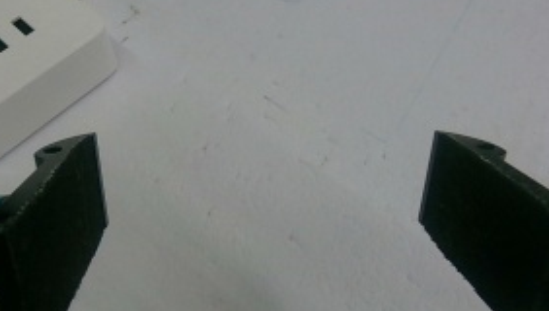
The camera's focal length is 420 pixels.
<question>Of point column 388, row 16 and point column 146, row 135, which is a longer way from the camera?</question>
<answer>Point column 388, row 16</answer>
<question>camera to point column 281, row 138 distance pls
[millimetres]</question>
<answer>208 mm</answer>
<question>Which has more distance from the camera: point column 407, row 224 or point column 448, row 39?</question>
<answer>Point column 448, row 39</answer>
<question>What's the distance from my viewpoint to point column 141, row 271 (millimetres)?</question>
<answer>170 mm</answer>
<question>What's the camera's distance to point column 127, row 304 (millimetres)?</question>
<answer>163 mm</answer>
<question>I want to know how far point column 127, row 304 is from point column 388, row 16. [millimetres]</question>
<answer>205 mm</answer>
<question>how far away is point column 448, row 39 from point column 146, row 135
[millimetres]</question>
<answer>172 mm</answer>
